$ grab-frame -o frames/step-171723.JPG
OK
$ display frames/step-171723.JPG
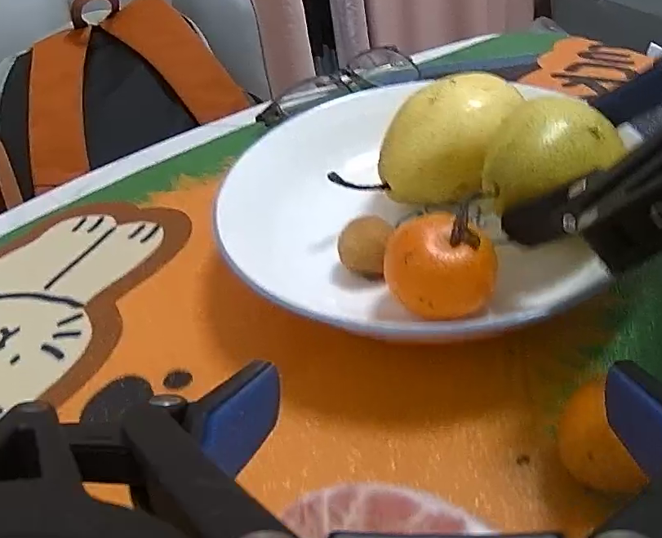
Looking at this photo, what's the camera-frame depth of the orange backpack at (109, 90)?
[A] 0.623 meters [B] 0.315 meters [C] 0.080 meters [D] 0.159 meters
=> [A] 0.623 meters
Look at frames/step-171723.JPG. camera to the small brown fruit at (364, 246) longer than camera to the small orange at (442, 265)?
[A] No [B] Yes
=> [B] Yes
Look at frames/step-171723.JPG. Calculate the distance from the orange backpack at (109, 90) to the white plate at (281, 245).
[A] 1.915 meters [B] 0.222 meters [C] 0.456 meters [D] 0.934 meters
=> [C] 0.456 meters
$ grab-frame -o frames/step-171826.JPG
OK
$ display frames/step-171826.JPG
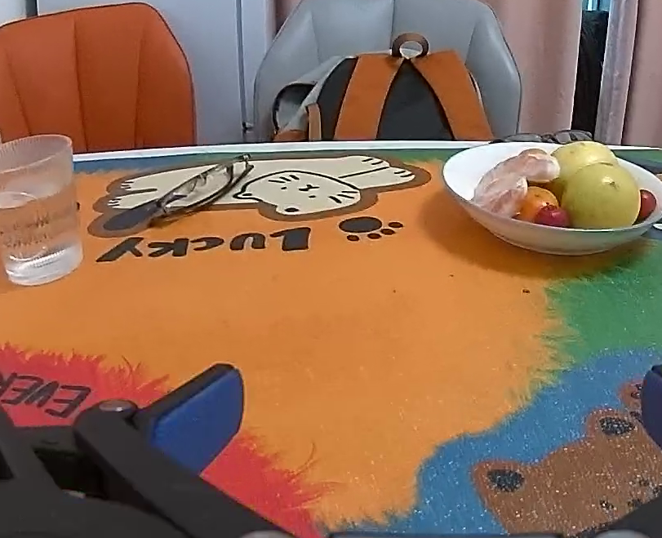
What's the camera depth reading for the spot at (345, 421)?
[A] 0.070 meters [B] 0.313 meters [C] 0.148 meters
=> [B] 0.313 meters
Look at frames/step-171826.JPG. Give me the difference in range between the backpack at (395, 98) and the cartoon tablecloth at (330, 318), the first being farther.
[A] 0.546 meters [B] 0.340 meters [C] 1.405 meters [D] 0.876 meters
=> [A] 0.546 meters
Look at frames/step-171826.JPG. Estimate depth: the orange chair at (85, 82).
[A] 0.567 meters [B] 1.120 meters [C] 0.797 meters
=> [B] 1.120 meters
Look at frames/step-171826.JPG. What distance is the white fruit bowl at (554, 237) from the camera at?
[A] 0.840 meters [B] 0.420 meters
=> [B] 0.420 meters
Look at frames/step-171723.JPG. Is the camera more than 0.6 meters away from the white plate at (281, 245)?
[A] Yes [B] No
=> [B] No
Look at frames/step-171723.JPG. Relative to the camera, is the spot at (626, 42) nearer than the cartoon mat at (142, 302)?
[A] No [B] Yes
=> [A] No
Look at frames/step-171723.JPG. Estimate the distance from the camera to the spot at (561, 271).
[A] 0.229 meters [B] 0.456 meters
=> [A] 0.229 meters
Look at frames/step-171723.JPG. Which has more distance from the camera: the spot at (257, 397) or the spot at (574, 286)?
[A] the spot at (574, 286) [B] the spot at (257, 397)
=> [A] the spot at (574, 286)
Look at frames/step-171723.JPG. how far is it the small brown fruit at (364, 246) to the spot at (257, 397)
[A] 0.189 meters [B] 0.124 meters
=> [B] 0.124 meters
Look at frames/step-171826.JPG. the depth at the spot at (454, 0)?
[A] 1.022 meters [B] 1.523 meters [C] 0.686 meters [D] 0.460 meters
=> [A] 1.022 meters
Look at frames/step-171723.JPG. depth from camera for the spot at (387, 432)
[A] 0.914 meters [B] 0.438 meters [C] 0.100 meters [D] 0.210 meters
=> [D] 0.210 meters
